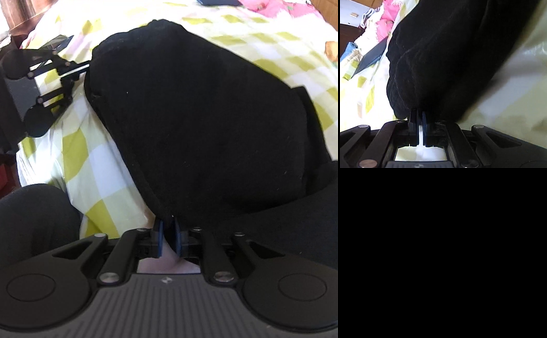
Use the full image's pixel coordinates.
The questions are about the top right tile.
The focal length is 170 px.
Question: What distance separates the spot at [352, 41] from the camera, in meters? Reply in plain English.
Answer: Along the camera's viewing axis, the spot at [352, 41] is 1.117 meters out.

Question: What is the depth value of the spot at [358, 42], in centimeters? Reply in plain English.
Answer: From where the picture was taken, the spot at [358, 42] is about 78.6 centimeters away.

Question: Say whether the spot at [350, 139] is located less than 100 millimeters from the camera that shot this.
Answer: yes

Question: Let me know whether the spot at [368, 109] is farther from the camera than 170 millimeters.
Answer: yes

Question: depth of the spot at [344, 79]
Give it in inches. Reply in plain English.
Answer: From the lens, the spot at [344, 79] is about 21.2 inches away.

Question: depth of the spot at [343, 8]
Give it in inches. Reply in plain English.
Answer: Along the camera's viewing axis, the spot at [343, 8] is 65.4 inches out.

